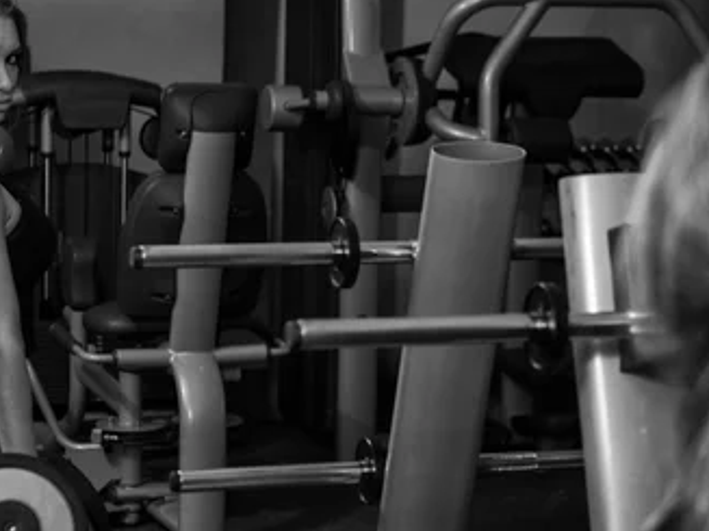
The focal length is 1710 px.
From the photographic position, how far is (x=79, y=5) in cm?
551

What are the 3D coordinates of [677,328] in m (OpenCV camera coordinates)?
(0.17, 0.03, 0.87)

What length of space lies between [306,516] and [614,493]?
262 centimetres

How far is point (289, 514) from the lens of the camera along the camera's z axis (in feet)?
14.3

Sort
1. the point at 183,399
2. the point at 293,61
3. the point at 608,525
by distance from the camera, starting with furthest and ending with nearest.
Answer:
the point at 293,61
the point at 183,399
the point at 608,525

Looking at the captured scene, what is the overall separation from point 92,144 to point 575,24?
1.65 metres

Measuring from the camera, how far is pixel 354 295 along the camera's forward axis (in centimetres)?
450

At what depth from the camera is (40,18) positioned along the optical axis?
5.45m

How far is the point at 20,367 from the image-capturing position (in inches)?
90.9

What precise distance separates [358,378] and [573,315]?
2906mm

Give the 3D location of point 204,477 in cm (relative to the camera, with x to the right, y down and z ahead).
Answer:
(-18, 25, 205)

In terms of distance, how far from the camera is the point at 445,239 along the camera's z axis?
2.04 meters

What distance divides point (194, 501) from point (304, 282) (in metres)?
1.38

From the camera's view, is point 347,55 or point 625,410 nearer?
point 625,410

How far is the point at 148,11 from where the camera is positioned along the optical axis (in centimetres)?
556

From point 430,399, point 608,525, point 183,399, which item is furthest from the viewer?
point 183,399

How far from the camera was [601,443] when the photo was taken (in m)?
1.80

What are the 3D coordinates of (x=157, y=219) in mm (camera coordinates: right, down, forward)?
(-470, -109, 4126)

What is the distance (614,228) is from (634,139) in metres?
3.62

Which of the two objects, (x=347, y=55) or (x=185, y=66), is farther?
(x=185, y=66)

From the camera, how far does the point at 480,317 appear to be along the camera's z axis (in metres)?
1.67

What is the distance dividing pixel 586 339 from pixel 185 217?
7.61 ft

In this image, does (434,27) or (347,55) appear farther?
(434,27)
